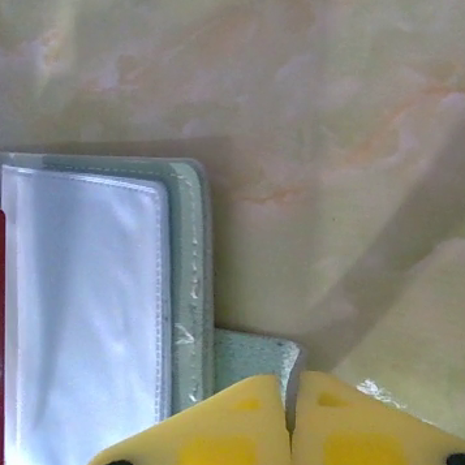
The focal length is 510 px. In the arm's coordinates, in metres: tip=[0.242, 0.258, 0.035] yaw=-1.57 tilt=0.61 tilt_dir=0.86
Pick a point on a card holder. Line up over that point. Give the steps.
Card holder: at (84, 321)
Going straight down, the gripper lands at: (336, 361)
Gap right in the picture ~ -0.069 m
Gap up in the picture ~ 0.004 m
Picture right, in the arm's axes = (cos(yaw), sin(yaw)) = (cos(-1.57), sin(-1.57)) = (0.001, -1.000)
Picture up, in the arm's axes = (-sin(yaw), cos(yaw)) = (1.000, 0.001)
Move = gap right * picture right + gap up * picture up = -0.069 * (0.001, -1.000) + 0.004 * (1.000, 0.001) = (0.004, 0.069) m
Target = tip + move = (0.242, 0.258) + (0.004, 0.069) = (0.246, 0.327) m
Length of the move = sqrt(0.004**2 + 0.069**2) = 0.069 m
Lined up before moving (within 0.02 m)? 0.069 >= 0.02, so no
